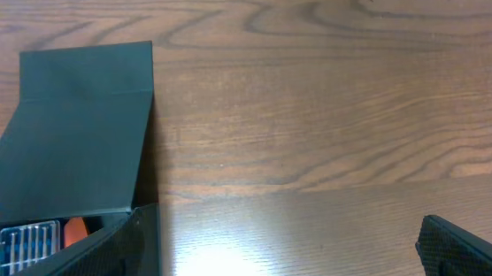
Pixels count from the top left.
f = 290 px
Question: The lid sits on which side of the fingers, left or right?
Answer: left

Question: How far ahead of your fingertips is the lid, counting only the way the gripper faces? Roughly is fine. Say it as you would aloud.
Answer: twenty-seven centimetres

